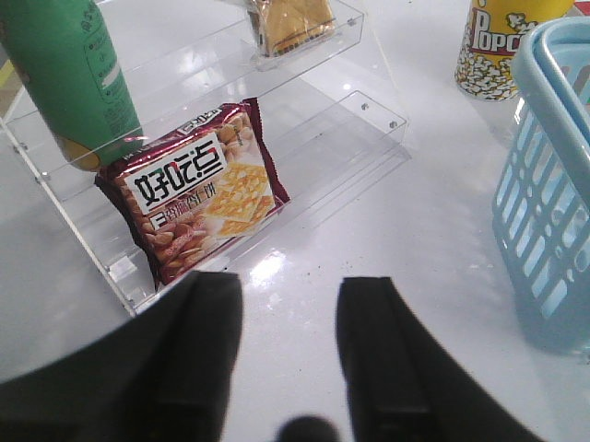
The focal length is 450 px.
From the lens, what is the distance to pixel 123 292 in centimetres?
40.5

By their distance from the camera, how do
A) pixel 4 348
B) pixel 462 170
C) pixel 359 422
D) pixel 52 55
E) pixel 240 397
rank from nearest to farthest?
pixel 359 422
pixel 52 55
pixel 240 397
pixel 4 348
pixel 462 170

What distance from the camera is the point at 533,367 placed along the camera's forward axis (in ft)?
1.203

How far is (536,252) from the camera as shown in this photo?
0.364 metres

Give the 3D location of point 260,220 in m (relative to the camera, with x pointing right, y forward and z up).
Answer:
(-0.034, 0.437, -0.019)

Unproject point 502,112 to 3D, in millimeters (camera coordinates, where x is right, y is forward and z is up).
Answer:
(257, 565, 109)

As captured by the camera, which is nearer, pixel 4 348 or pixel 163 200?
pixel 163 200

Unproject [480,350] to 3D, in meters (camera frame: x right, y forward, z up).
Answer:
(0.152, 0.376, -0.124)

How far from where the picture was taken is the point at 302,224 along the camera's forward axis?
0.459 meters

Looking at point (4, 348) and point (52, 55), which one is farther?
point (4, 348)

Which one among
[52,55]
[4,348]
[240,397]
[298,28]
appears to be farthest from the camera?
[298,28]

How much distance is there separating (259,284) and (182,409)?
13.52 inches

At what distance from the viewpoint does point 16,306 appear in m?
0.406

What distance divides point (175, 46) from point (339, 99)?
0.270m

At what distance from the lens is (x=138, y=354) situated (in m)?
0.079

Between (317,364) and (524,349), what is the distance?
0.561 ft

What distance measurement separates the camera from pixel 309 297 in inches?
15.98

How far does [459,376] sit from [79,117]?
1.052ft

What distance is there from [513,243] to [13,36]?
0.413 m

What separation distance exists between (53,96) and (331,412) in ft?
0.996

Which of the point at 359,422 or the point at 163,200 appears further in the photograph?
the point at 163,200

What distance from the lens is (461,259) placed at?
1.416ft

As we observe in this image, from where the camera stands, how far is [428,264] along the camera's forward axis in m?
0.428
